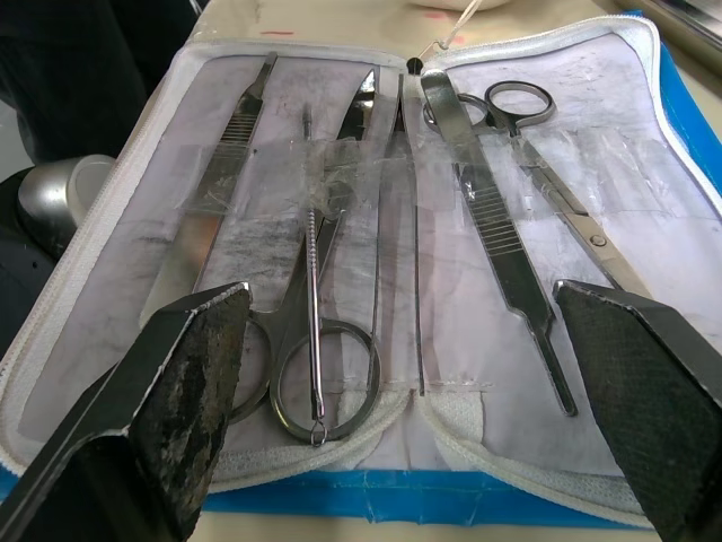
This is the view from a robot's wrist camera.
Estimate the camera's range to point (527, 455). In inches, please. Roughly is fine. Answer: 3 inches
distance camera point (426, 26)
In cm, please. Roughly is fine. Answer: 21 centimeters
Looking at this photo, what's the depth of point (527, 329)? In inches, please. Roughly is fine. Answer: 4 inches
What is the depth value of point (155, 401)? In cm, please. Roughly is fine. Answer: 6 centimeters
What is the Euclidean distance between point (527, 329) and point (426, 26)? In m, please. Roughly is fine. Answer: 0.17 meters
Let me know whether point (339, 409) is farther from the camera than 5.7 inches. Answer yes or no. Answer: No
